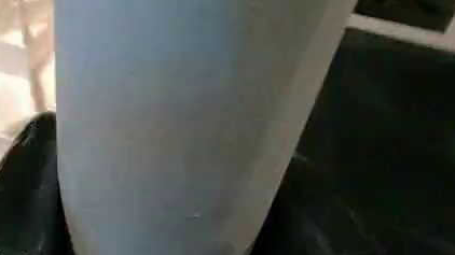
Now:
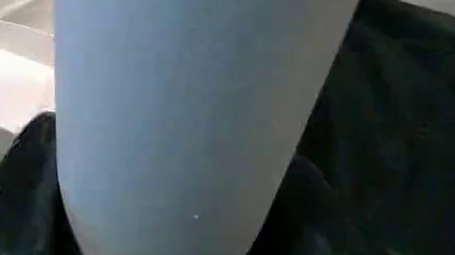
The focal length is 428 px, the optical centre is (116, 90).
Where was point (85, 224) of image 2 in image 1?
on the gripper
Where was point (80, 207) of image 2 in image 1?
on the gripper
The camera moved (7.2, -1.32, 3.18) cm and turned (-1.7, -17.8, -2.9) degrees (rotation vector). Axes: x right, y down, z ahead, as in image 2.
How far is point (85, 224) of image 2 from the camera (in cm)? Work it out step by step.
Match in image 1: it moves with the camera, so can't triangulate
Depth by eye ≈ 6.9 cm
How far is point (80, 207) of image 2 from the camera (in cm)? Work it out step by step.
Match in image 1: it moves with the camera, so can't triangulate
Depth by eye ≈ 6.8 cm
